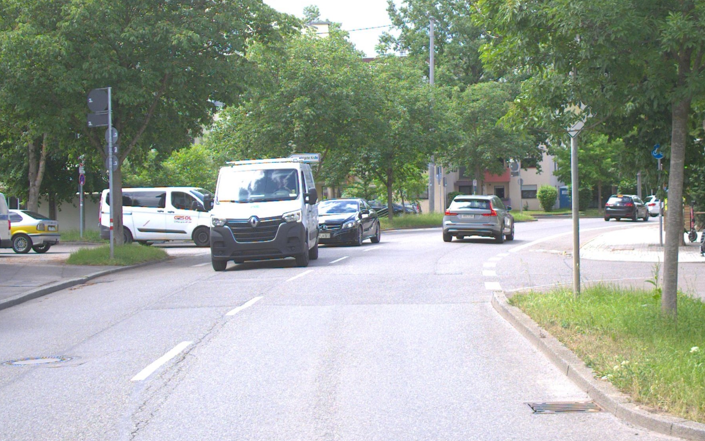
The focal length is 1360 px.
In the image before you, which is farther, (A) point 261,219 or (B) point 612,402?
(A) point 261,219

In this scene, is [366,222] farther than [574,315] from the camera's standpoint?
Yes

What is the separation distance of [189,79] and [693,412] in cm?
2653

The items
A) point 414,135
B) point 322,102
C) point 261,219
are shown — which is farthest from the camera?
point 414,135

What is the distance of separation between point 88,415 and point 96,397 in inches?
34.8

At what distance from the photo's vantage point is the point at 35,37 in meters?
31.3

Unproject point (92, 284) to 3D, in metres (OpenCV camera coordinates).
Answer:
(-4.95, 1.22, 25.86)

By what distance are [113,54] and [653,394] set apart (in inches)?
1017

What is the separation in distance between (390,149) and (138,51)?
2513cm

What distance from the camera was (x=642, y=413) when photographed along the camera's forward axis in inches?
350

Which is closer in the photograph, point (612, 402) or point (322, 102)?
point (612, 402)

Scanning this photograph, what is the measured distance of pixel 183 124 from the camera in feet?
121

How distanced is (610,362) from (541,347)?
2770 mm

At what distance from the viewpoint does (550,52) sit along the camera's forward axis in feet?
46.0

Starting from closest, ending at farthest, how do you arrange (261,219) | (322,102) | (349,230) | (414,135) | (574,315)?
(574,315) < (261,219) < (349,230) < (322,102) < (414,135)

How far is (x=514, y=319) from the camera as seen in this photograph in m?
16.2

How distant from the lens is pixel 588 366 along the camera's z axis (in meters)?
11.1

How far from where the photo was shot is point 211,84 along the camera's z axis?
35942 millimetres

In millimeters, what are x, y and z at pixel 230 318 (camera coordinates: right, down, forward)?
(-1516, 1208, 16913)

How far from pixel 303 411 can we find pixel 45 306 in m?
11.7

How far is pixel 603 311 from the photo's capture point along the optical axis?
582 inches

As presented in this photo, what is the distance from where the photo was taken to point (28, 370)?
1225 cm

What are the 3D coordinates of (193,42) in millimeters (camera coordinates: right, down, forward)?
(-3888, -4324, 33256)
